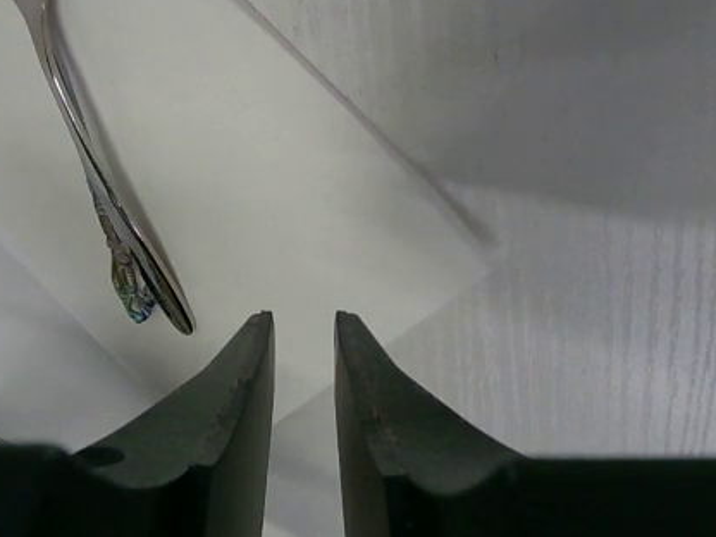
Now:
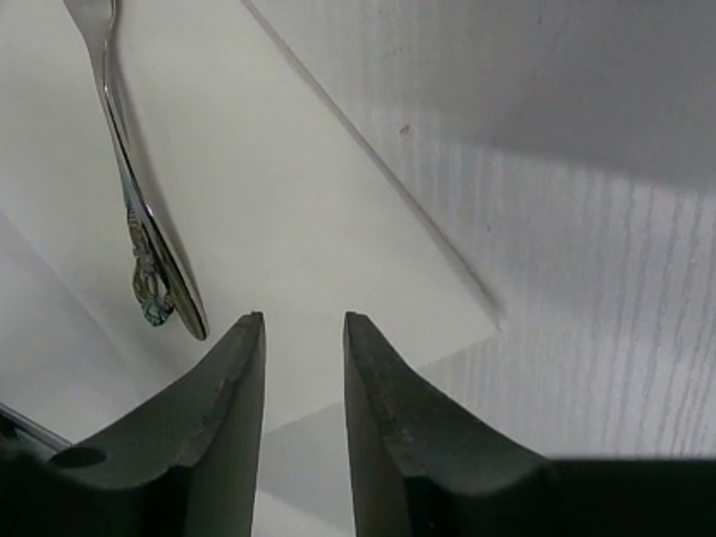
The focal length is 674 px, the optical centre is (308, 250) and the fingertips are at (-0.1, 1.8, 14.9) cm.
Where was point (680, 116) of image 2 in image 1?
[649, 148]
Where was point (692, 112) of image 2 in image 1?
[661, 145]
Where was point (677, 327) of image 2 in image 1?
[669, 361]
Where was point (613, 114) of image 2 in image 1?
[580, 148]
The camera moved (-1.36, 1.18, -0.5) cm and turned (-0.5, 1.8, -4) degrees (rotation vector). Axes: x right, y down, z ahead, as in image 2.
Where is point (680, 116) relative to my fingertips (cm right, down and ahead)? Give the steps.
Same point in image 1: (649, 148)
Lens distortion: small
Corrected for the turn = (649, 148) rotated by (0.5, -1.8, 4) degrees = (630, 167)
Shift in y = 167 - 116 = 51 px
Pixels from centre = 167 - 250 = -83 px
Depth = (focal length * move down - pixels from centre * move ahead) / shift = (674 * 1.18 - (-83) * (-0.5)) / 51 = (795.32 - 41.5) / 51 = 753.82 / 51 = 14.8 cm
Right of the camera = (x - centre x) * depth / focal length = (680 - 308) * 14.8 / 674 = 8.2 cm
Down from the camera = (y - centre y) * depth / focal length = (116 - 250) * 14.8 / 674 = -2.9 cm
From the fingertips = (right, down, depth) - fingertips = (8.2, -2.9, 14.8) - (-0.1, 1.8, 14.9) = (8.3, -4.7, -0.1) cm
Between the fingers? no
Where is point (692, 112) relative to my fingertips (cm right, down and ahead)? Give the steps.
Same point in image 1: (661, 145)
Lens distortion: small
Corrected for the turn = (661, 145) rotated by (0.5, -1.8, 4) degrees = (641, 164)
Shift in y = 164 - 112 = 52 px
Pixels from centre = 164 - 250 = -86 px
Depth = (focal length * move down - pixels from centre * move ahead) / shift = (674 * 1.18 - (-86) * (-0.5)) / 52 = (795.32 - 43) / 52 = 752.32 / 52 = 14.5 cm
Right of the camera = (x - centre x) * depth / focal length = (692 - 308) * 14.5 / 674 = 8.3 cm
Down from the camera = (y - centre y) * depth / focal length = (112 - 250) * 14.5 / 674 = -3.0 cm
From the fingertips = (right, down, depth) - fingertips = (8.3, -3.0, 14.5) - (-0.1, 1.8, 14.9) = (8.4, -4.8, -0.4) cm
Between the fingers? no
